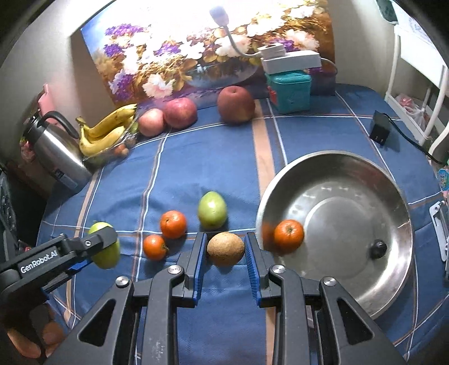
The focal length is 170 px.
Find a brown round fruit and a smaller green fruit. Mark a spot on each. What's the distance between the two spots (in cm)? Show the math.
Brown round fruit: at (225, 248), depth ≈ 10.4 cm
Smaller green fruit: at (212, 210), depth ≈ 21.0 cm
Gap across the image ≈ 2.1 cm
Depth gap = 21.0 - 10.4 = 10.6 cm
Straight-line distance = √(gap across the image² + depth gap²) = √(2.1² + 10.6²) = 10.8 cm
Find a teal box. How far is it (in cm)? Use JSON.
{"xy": [290, 91], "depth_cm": 26.5}
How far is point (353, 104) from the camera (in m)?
0.29
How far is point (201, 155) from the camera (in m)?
0.30
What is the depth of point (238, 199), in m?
0.24
